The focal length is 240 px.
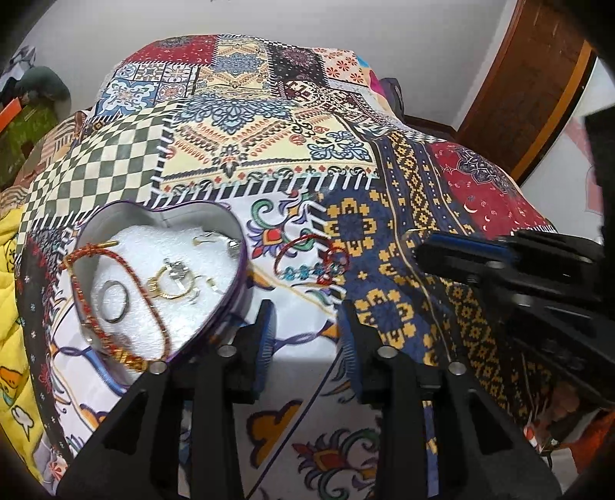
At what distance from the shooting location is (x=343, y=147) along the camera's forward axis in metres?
0.179

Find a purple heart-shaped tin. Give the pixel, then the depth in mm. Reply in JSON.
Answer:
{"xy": [238, 279], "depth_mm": 98}

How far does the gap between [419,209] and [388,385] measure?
0.164m

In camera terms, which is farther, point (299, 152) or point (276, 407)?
point (299, 152)

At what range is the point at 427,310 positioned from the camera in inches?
5.51

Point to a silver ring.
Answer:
(113, 302)

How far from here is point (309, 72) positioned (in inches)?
18.13

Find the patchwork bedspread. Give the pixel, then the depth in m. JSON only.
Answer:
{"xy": [268, 134], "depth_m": 0.170}

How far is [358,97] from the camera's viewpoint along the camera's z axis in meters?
0.483

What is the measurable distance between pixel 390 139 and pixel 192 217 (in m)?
0.186

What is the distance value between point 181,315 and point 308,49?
2.491 ft

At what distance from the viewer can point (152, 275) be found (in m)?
0.097

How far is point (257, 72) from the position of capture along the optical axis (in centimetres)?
41.0

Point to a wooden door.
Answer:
(538, 84)

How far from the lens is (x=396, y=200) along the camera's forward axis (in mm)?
179

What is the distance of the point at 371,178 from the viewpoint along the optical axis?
0.174m

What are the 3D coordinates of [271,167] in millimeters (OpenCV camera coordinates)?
(-26, -55, 155)

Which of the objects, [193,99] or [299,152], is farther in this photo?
[193,99]

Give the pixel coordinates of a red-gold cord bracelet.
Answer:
(115, 346)

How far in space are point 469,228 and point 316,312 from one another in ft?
0.521

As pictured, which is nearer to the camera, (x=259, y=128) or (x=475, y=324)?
(x=475, y=324)

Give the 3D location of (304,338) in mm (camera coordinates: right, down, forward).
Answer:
(-2, 47, 117)
